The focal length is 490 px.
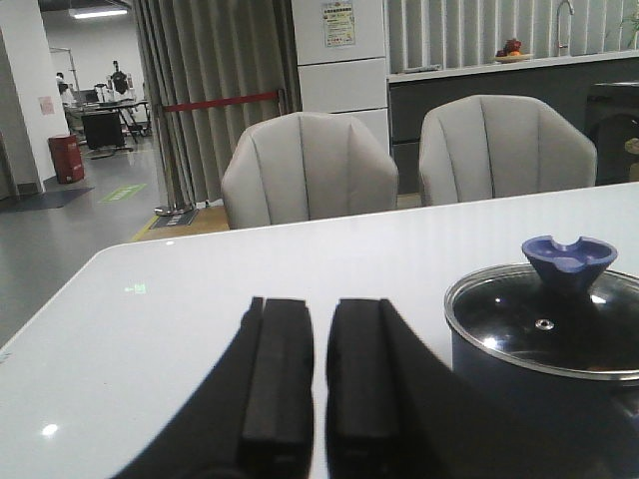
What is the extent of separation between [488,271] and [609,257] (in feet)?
0.387

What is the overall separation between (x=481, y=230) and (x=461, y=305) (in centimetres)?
44.5

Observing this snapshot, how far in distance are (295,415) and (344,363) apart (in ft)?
0.054

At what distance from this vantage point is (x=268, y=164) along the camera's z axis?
1.329 metres

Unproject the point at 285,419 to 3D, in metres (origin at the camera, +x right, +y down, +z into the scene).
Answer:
(-0.006, 0.032, 0.078)

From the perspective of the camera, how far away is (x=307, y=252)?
76.8 cm

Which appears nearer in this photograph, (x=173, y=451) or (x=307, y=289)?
(x=173, y=451)

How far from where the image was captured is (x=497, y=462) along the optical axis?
65 millimetres

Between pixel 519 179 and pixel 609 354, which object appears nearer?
pixel 609 354

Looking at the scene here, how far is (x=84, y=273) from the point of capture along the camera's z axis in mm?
746

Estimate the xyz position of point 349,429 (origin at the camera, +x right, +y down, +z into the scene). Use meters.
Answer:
(0.005, 0.035, 0.080)

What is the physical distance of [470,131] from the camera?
135.3 centimetres

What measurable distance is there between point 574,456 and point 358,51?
3.021 meters

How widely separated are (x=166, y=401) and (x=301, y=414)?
1.351 ft

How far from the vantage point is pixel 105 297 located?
65.8cm

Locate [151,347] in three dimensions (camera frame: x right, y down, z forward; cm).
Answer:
(-18.3, 14.1, 53.4)

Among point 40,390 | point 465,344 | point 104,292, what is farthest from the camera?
point 104,292

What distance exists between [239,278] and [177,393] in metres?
0.251

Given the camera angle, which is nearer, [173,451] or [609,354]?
[173,451]

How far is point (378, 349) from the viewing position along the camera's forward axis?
97 millimetres

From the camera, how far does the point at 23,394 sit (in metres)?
0.472

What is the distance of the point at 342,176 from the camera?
134.3 cm

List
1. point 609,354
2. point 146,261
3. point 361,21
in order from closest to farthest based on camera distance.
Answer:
point 609,354 → point 146,261 → point 361,21
